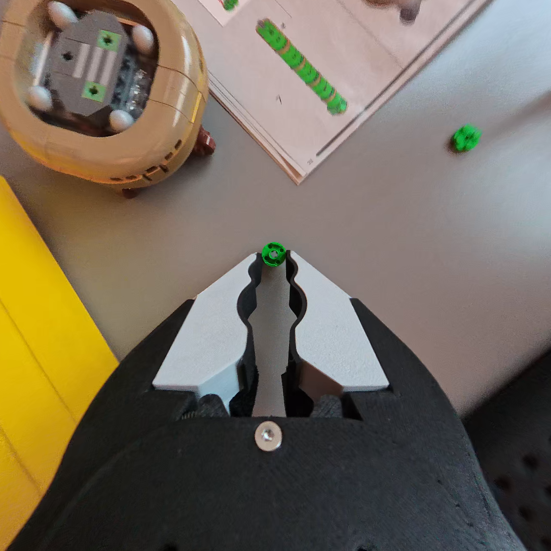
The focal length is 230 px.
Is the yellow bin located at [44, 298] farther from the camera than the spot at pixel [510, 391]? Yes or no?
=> No.
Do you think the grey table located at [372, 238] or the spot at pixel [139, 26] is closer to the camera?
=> The spot at pixel [139, 26] is nearer.
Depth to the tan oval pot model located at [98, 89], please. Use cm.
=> About 10.6 cm.
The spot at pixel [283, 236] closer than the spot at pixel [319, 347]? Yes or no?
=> No.
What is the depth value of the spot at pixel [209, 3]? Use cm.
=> Roughly 15.7 cm.
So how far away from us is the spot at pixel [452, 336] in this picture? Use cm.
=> Looks like 16.1 cm.
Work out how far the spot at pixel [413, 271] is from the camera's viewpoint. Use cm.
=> It's 16.1 cm away.
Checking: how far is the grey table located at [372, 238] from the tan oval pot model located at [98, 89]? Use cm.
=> About 16.9 cm apart.
